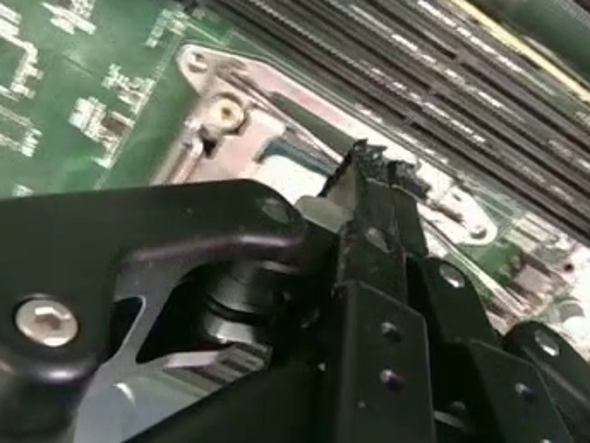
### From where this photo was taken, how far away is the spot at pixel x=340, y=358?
Approx. 0.083 metres

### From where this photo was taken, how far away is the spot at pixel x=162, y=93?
Approx. 0.184 metres

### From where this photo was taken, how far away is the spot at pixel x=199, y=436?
Approx. 0.071 metres

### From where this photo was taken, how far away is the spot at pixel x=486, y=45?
Approx. 0.165 metres

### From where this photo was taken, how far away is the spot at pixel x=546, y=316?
Approx. 0.217 metres

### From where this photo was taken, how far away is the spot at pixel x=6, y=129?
Approx. 0.195 metres

